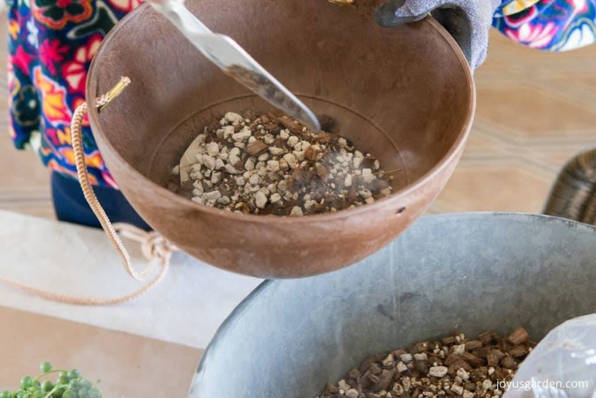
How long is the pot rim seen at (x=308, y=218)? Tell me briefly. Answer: The span of the pot rim seen at (x=308, y=218) along its longest direction is 9.8 inches.
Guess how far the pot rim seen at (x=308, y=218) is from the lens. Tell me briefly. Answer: The z-distance from the camera to the pot rim seen at (x=308, y=218) is 27.2 inches.
